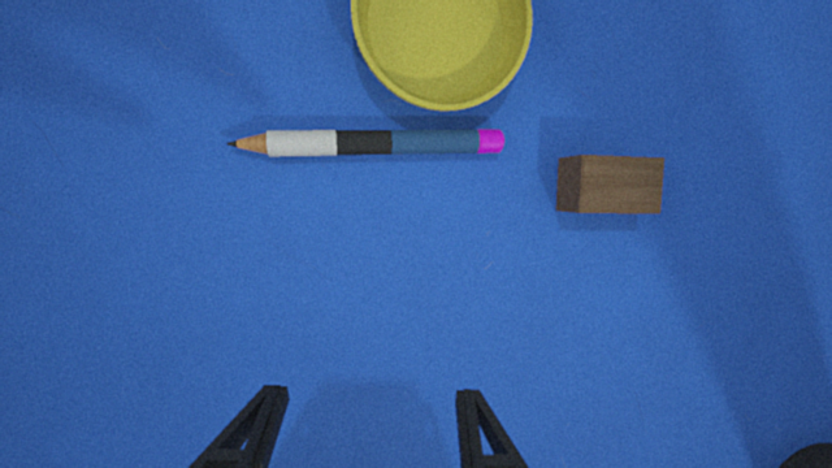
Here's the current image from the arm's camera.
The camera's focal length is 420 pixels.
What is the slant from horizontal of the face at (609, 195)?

0°.

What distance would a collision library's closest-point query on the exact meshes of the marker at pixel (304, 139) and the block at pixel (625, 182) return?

3 cm.

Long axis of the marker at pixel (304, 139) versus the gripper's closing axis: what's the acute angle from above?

3°.

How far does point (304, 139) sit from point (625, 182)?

16 cm.

